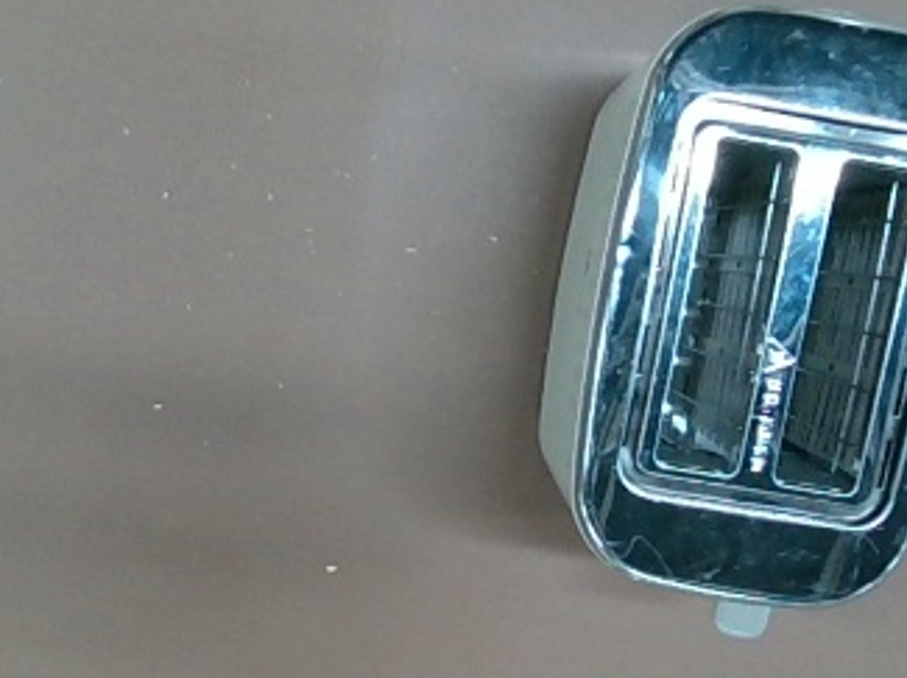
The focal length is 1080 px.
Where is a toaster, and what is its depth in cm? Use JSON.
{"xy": [777, 336], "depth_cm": 45.2}
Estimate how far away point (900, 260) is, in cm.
45.0
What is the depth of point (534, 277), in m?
0.625
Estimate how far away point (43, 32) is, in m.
0.608
